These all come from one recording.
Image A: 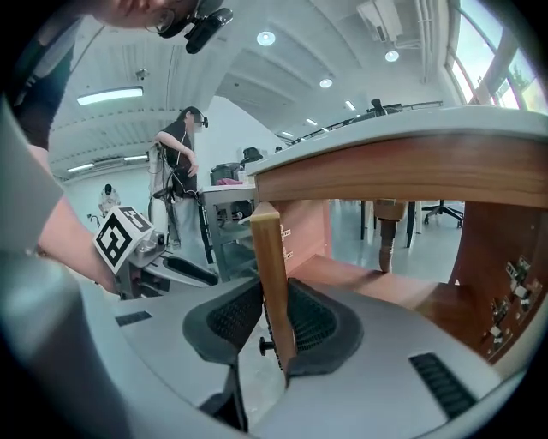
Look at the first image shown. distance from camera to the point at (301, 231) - 461 mm
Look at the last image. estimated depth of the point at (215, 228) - 812 mm
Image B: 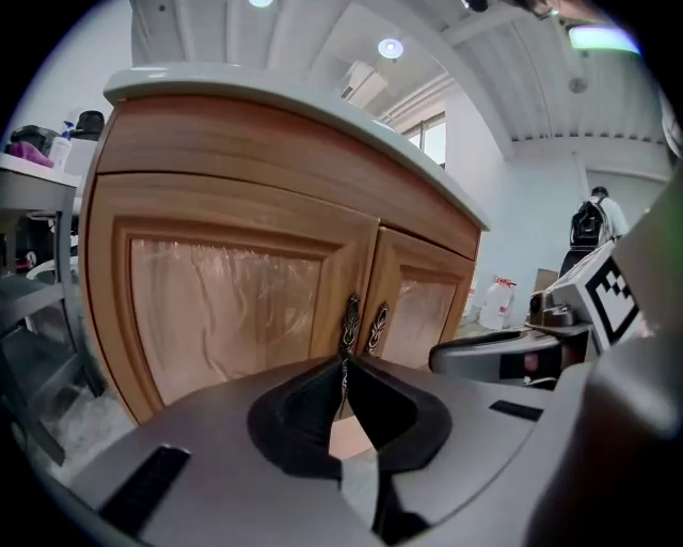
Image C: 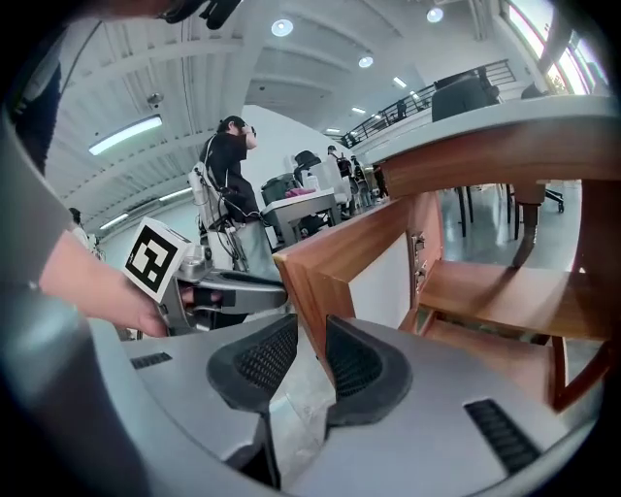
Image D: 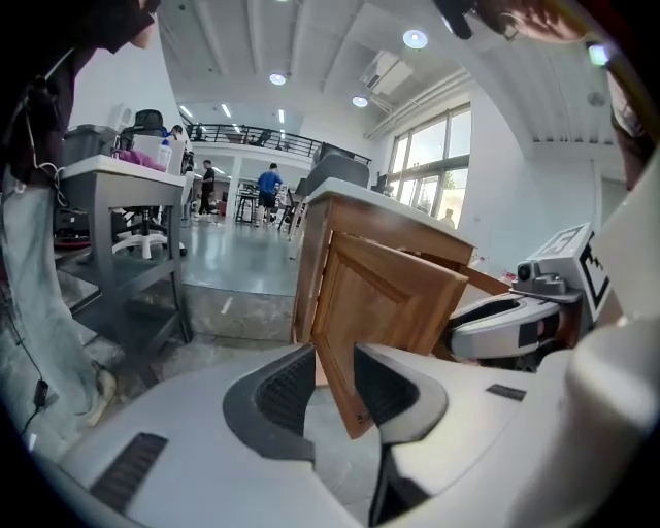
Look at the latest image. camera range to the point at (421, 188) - 3853 mm
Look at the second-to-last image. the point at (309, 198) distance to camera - 800 mm
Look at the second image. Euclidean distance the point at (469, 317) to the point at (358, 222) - 1978 mm
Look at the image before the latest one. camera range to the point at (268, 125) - 3164 mm
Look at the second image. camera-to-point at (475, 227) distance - 273 mm
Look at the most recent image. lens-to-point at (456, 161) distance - 2682 mm
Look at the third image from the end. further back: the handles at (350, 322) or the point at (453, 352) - the handles at (350, 322)
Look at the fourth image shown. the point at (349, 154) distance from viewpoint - 1519 mm
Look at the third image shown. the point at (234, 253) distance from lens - 866 mm
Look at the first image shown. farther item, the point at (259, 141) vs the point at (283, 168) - the point at (259, 141)
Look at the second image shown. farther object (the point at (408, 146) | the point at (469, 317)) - the point at (469, 317)
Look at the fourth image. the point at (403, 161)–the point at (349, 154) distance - 4504 mm
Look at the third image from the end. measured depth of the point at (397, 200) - 164 mm
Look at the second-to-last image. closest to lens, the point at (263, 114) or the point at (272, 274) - the point at (272, 274)
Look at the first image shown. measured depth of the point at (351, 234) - 1036 mm
